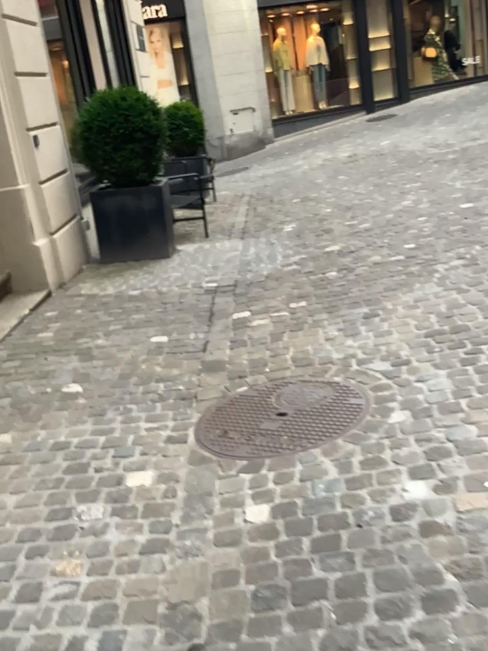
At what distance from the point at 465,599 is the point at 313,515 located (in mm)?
612

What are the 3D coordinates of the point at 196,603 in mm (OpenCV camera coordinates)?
(-127, 746, 2191)

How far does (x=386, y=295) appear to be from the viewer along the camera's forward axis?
14.3ft

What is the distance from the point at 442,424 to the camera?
284 centimetres

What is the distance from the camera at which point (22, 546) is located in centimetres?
254

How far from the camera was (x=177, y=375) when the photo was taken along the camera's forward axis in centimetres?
384

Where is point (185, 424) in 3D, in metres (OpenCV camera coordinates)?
(-0.24, 0.40, 3.31)

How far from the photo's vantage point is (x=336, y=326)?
409 cm

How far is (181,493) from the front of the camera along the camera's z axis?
2771 millimetres

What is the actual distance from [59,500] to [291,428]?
887 millimetres

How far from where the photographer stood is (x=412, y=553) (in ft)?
7.18

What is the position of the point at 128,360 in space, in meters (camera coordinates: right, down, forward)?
(-0.58, 0.18, 4.12)

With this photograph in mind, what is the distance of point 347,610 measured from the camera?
6.68 feet

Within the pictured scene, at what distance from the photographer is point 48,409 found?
3608mm
